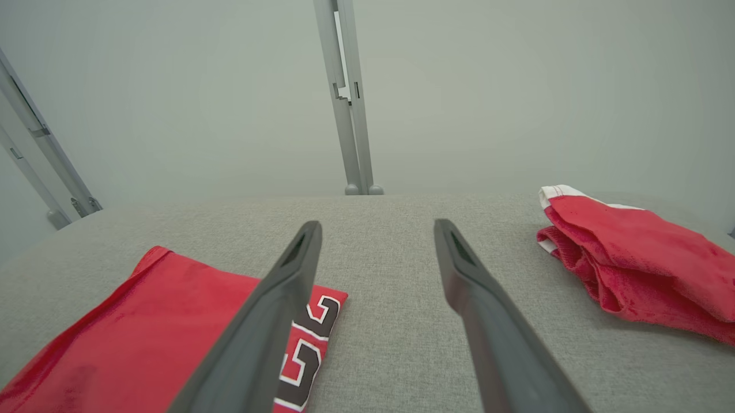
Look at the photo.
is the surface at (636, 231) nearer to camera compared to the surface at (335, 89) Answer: yep
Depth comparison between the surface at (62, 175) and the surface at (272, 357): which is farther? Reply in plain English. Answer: Of the surface at (62, 175) and the surface at (272, 357), the one sitting further away is the surface at (62, 175).
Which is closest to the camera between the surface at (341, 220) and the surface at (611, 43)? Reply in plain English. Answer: Between the surface at (341, 220) and the surface at (611, 43), the one more in the foreground is the surface at (341, 220).
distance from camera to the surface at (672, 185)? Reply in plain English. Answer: The surface at (672, 185) sits 619mm from the camera.
